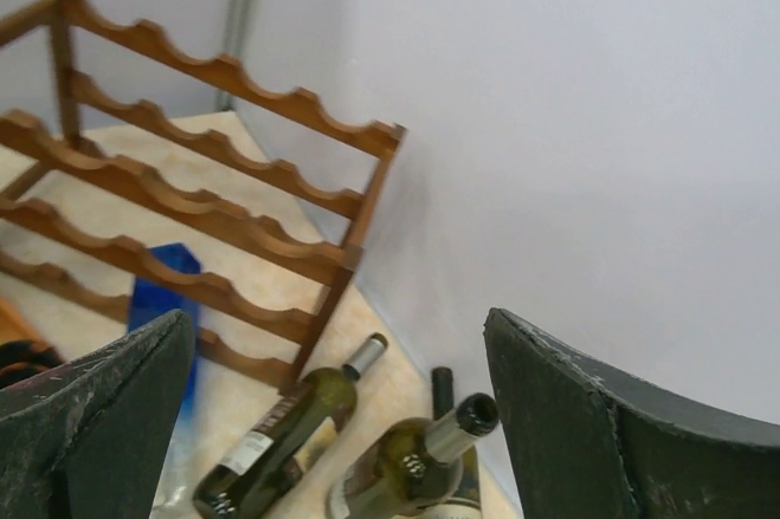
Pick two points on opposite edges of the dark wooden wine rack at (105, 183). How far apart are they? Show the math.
True span ≈ 32.1 cm
Edges: (57, 293), (169, 41)
Apparent span = √((169 - 57)² + (293 - 41)²) = 276 px
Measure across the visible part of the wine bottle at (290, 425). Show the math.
True span ≈ 7.1 cm
Edges: (272, 408), (321, 454)
Apparent span = √((321 - 272)² + (454 - 408)²) = 67 px
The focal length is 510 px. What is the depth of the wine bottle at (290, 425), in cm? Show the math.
Depth = focal length · true span / apparent span = 510 · 7.1 / 67 = 54.0 cm
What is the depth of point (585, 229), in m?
0.488
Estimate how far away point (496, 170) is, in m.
0.551
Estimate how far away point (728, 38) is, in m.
0.368
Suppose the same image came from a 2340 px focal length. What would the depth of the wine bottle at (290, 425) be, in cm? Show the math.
Depth = focal length · true span / apparent span = 2340 · 7.1 / 67 = 248.0 cm
